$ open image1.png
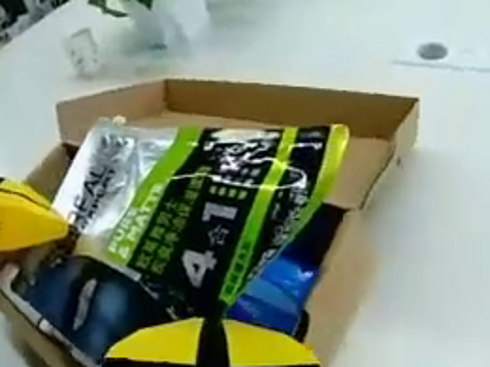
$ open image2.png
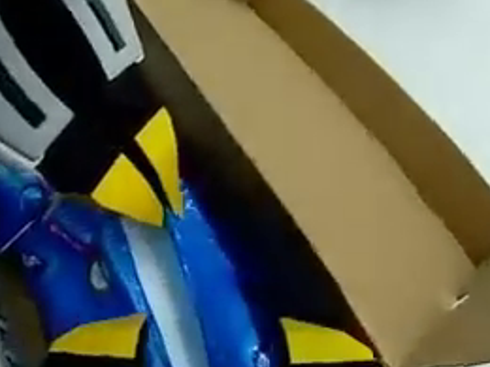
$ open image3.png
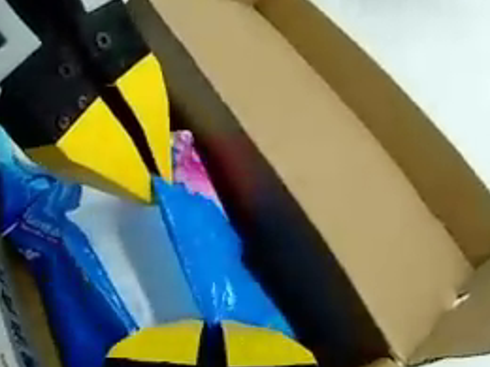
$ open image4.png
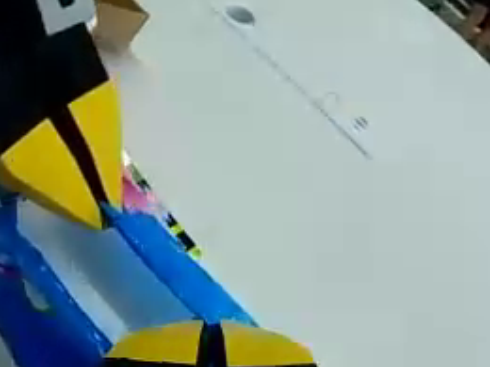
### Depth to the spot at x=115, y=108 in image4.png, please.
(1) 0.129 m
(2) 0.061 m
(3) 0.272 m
1

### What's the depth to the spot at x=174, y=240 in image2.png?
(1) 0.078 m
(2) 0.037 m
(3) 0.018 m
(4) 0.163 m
4

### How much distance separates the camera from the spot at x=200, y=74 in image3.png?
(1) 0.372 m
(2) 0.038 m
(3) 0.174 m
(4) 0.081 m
3

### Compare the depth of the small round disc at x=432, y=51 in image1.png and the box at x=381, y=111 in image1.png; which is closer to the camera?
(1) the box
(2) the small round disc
1

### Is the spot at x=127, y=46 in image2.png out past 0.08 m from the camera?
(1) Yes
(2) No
1

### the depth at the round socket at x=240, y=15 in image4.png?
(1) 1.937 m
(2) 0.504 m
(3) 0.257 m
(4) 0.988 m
2

